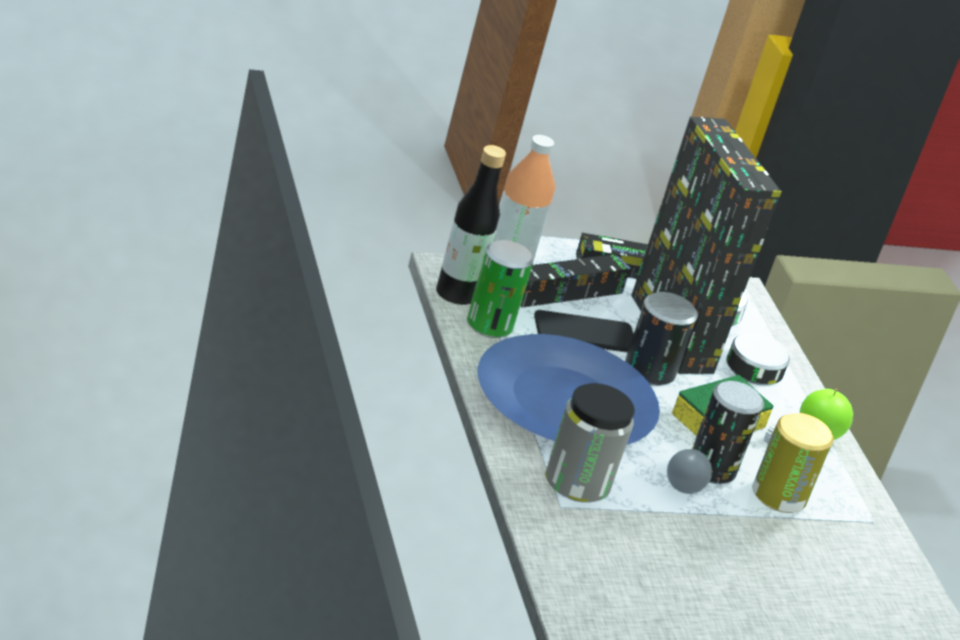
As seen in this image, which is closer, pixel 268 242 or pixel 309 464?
pixel 309 464

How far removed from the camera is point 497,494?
92.31 inches

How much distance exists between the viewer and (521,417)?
2.46 m

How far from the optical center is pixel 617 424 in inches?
90.61

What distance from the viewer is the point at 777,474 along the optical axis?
7.934 ft

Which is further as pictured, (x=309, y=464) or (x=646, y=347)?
(x=646, y=347)

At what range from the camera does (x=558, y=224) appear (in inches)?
190.99

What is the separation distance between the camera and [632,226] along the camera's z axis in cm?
493.2

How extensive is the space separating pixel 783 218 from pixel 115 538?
1.77m

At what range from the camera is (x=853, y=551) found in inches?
95.11

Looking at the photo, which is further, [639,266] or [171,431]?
[171,431]

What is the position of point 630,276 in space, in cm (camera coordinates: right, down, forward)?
(22.2, -6.4, 284.2)

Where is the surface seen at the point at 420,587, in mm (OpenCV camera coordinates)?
(-111, 499, 3589)

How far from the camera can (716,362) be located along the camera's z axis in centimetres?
266.5

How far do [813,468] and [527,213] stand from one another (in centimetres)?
56.0

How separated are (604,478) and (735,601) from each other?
0.710 feet

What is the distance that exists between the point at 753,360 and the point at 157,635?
1025 mm
